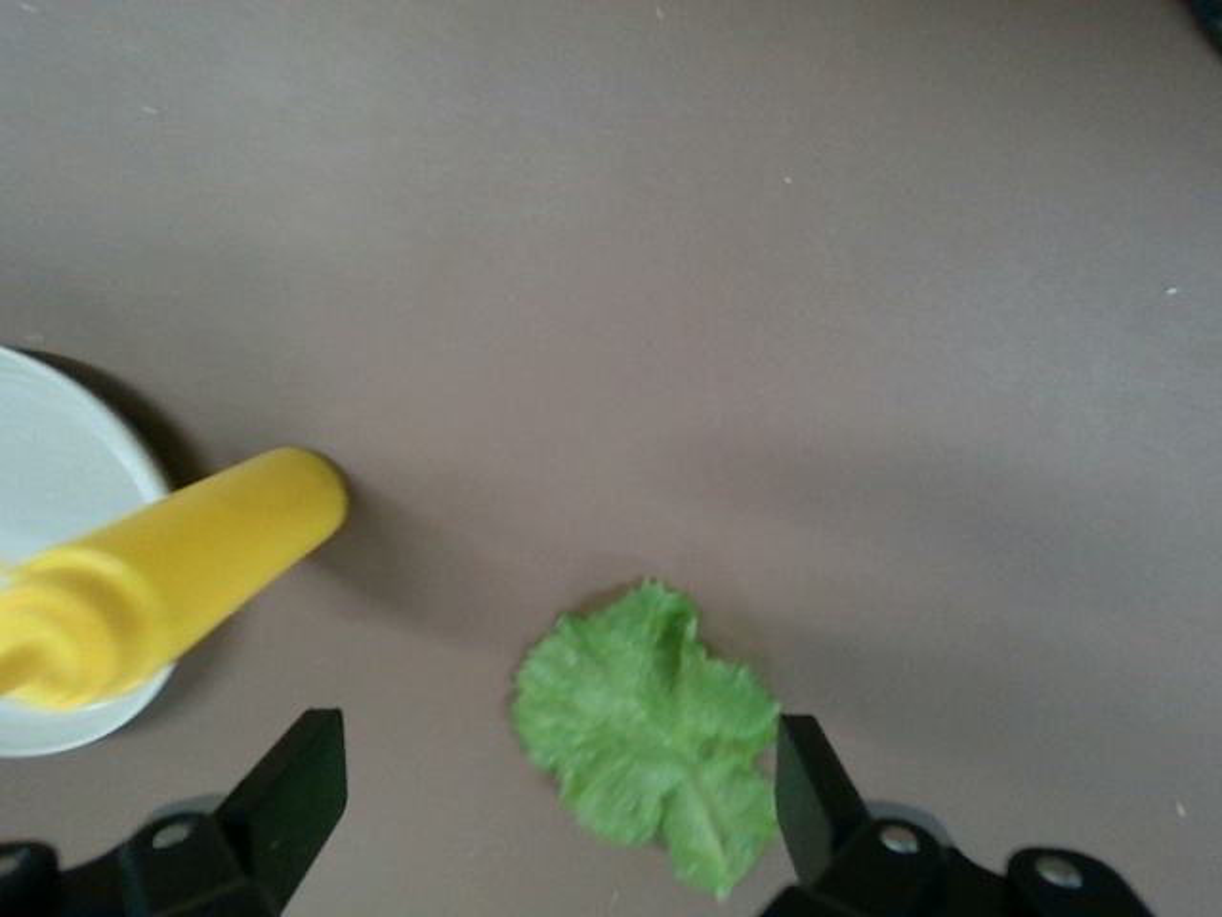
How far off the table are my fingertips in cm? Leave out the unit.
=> 17.8
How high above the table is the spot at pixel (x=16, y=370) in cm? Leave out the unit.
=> 1.6
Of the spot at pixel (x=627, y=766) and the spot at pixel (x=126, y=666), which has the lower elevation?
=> spot at pixel (x=627, y=766)
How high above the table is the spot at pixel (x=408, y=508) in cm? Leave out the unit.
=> 0.0
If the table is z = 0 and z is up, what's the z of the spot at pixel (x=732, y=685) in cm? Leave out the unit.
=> 2.0
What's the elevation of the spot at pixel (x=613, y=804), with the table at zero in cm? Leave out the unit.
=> 2.2
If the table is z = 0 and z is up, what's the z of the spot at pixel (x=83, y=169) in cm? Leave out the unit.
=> 0.0
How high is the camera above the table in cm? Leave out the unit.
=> 32.3
